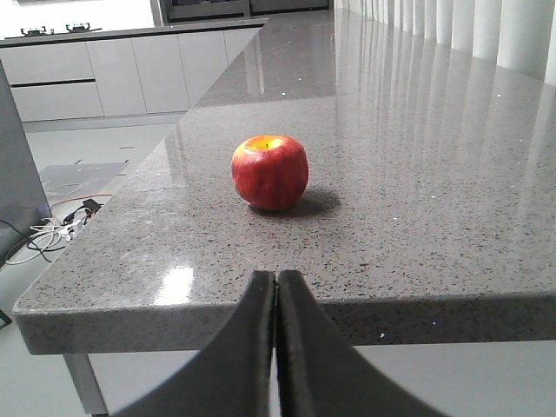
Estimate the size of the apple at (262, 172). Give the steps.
Actual size ≈ 6.9 cm
Edges: (232, 172), (307, 172)
Size in the image = 307 − 232 = 75 px
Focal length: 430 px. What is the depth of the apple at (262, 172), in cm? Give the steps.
Depth = focal length × actual size ÷ size in the image = 430 × 6.9 ÷ 75 = 39.6 cm
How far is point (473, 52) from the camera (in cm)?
116.5
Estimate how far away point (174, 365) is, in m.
0.32
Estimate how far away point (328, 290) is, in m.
0.29
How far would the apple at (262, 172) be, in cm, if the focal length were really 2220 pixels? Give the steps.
Depth = focal length × actual size ÷ size in the image = 2220 × 6.9 ÷ 75 = 204.2 cm
